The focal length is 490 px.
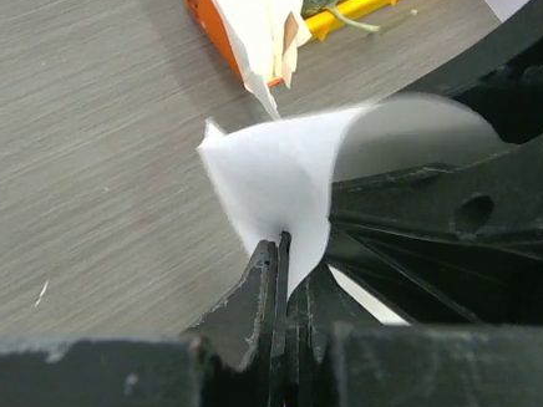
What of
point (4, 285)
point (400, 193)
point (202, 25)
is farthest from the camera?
point (202, 25)

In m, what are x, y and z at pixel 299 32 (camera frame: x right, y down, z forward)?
(0.028, -0.170, 0.482)

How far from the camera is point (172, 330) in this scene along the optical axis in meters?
0.463

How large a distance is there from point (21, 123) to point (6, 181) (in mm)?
62

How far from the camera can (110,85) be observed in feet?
1.744

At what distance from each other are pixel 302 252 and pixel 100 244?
1.273 feet

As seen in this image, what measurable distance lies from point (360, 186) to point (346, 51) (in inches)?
20.47

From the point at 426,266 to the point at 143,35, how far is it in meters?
0.516

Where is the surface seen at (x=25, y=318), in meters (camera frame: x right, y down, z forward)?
(-0.218, 0.101, 0.445)

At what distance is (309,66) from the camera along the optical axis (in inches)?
23.09

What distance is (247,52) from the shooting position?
0.449 meters

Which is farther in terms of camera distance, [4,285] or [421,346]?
[4,285]

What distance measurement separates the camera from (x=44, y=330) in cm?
44.5

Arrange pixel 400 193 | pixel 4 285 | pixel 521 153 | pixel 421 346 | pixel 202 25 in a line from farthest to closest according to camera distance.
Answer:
pixel 202 25
pixel 4 285
pixel 400 193
pixel 521 153
pixel 421 346

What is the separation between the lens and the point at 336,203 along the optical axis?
126 millimetres

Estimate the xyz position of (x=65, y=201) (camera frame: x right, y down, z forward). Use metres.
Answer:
(-0.199, -0.003, 0.484)

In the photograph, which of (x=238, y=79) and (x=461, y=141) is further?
(x=238, y=79)

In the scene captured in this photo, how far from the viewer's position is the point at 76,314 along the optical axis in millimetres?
454

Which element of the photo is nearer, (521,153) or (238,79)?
(521,153)

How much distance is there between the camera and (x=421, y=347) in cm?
3.4

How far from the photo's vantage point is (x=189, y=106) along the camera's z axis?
21.28 inches

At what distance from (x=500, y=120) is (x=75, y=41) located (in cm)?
52.9

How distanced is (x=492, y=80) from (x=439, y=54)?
1.903ft
